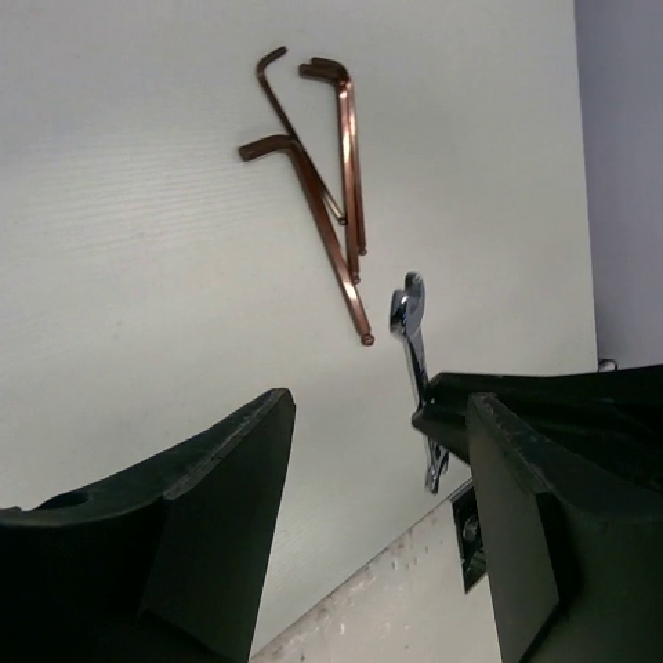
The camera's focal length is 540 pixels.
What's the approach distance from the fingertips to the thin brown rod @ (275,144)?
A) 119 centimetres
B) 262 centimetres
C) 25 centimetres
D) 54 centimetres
C
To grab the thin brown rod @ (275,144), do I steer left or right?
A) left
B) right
A
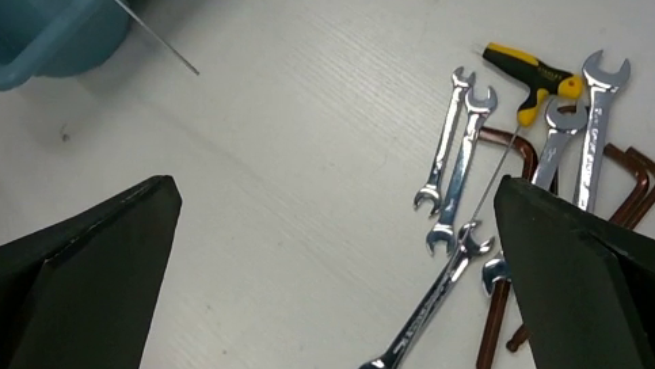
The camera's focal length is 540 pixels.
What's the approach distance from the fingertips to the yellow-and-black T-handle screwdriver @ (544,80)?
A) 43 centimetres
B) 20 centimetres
B
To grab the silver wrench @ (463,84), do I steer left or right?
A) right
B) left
A
